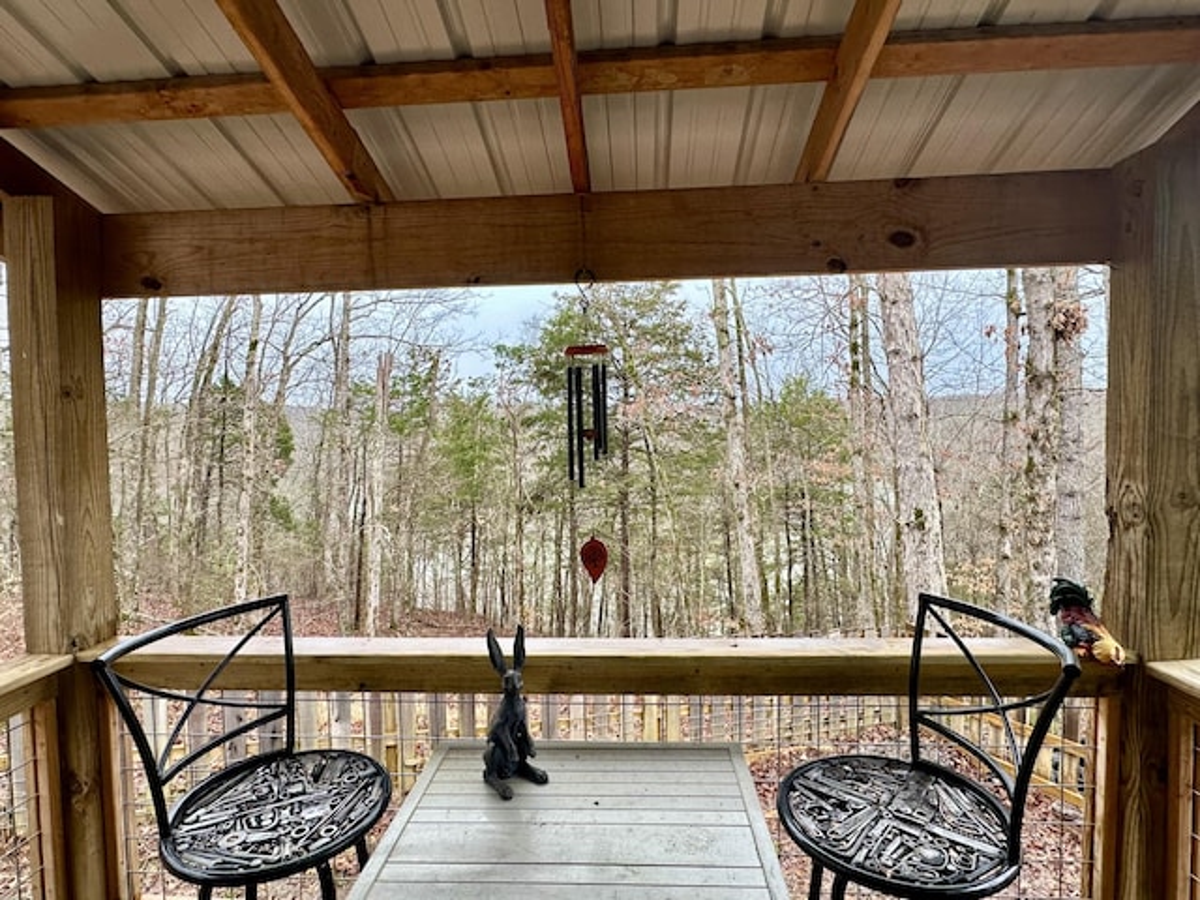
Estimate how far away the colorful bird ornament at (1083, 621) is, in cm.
182.0
